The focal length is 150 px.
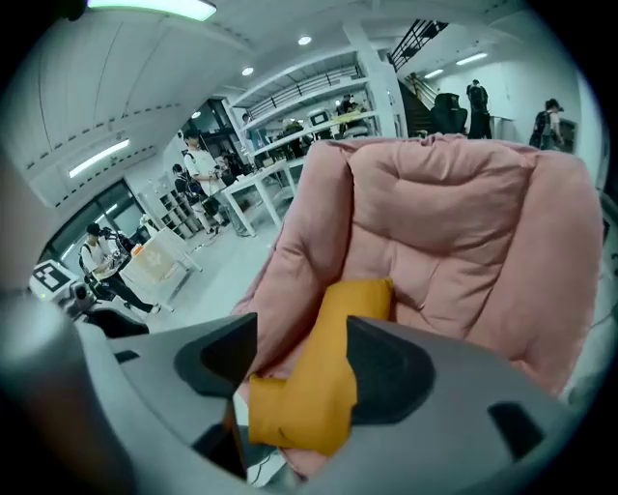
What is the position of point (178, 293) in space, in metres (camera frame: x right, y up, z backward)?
(-1.718, -0.653, -1.603)

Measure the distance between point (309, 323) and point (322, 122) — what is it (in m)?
2.13

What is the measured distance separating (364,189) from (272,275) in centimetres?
30.2

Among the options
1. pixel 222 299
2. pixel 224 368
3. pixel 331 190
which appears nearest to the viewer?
pixel 224 368

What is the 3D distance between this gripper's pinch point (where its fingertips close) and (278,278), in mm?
274

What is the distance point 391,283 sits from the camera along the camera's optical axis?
0.29 metres

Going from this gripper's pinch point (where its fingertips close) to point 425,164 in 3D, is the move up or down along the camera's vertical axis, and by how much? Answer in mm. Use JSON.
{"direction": "up", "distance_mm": 188}

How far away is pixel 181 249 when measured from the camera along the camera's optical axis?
155.3 cm

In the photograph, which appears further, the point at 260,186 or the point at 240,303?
the point at 260,186

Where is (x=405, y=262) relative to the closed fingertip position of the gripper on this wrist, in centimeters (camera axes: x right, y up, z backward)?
(22.4, 1.8, -16.7)

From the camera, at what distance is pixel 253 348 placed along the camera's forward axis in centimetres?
7.8

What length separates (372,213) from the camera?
28.6cm

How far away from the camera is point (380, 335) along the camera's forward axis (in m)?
0.06

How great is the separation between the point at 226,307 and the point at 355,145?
1.40 m

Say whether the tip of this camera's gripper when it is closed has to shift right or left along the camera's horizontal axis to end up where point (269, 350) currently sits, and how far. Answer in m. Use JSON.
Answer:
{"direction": "left", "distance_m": 0.080}

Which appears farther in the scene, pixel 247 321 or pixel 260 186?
pixel 260 186

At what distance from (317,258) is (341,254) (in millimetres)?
66

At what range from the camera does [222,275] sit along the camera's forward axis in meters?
1.54

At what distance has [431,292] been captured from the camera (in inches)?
9.02

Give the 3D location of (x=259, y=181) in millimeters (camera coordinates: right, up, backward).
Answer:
(-452, 673, -1414)

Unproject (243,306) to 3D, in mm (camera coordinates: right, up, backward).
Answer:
(-160, -165, -365)

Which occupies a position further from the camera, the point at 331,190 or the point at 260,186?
the point at 260,186

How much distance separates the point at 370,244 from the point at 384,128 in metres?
2.08

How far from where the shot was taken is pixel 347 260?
1.239 feet

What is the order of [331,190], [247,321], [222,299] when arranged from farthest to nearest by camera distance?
[222,299] > [331,190] > [247,321]

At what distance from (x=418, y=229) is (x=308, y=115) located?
209.7 centimetres

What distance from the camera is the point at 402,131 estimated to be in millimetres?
2360
